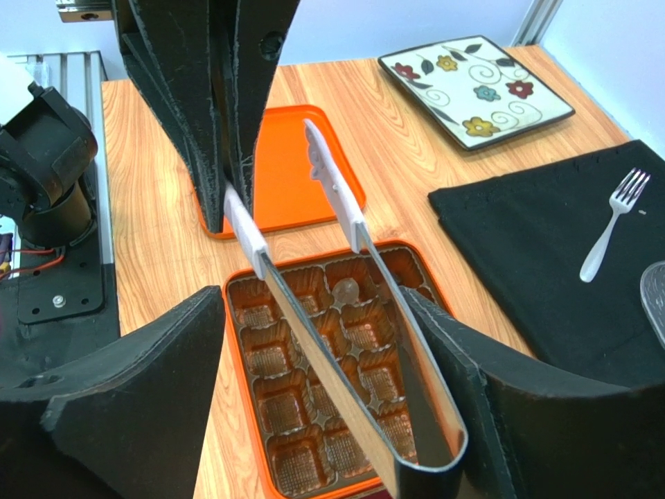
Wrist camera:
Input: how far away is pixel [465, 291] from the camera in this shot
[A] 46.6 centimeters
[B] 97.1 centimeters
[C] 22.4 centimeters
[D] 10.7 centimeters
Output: A
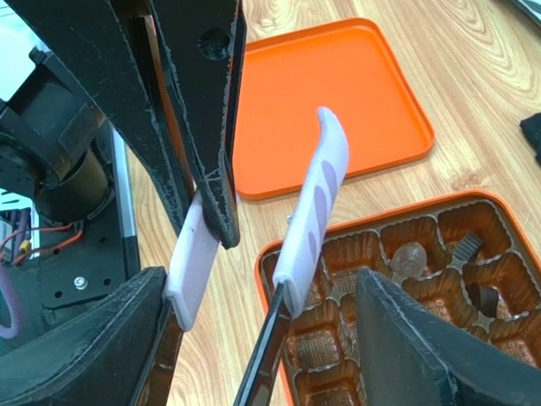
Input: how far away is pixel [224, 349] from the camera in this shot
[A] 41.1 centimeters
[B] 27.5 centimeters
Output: A
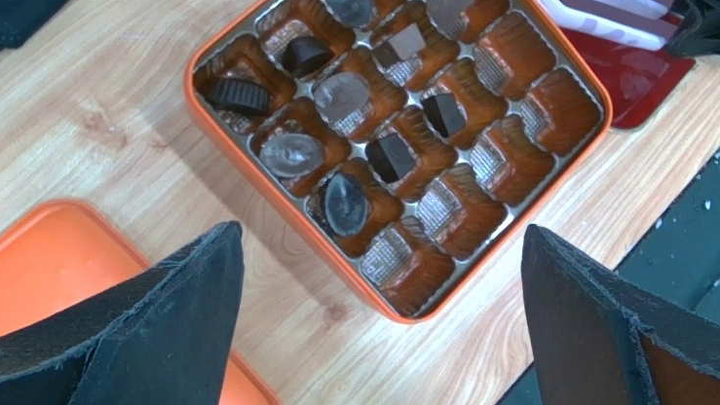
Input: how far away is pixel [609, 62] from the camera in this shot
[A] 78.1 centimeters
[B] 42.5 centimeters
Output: B
